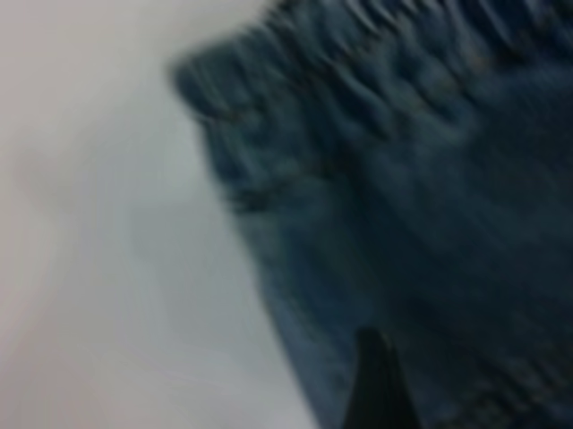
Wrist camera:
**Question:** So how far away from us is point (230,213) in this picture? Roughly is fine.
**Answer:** 22 centimeters

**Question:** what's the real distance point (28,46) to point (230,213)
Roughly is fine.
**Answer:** 13 centimeters

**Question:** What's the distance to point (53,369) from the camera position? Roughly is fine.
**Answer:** 26 centimeters

